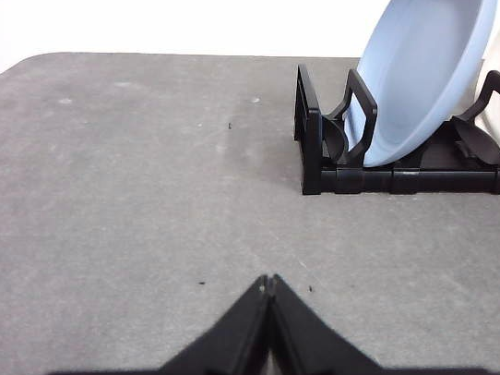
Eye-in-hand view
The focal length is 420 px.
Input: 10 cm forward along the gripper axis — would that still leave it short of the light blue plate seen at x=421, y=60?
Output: yes
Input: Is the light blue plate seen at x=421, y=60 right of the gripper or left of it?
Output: right
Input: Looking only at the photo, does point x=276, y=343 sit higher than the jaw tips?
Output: no
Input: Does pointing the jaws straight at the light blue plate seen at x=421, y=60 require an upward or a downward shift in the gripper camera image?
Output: up
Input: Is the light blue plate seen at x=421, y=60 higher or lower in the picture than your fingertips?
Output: higher
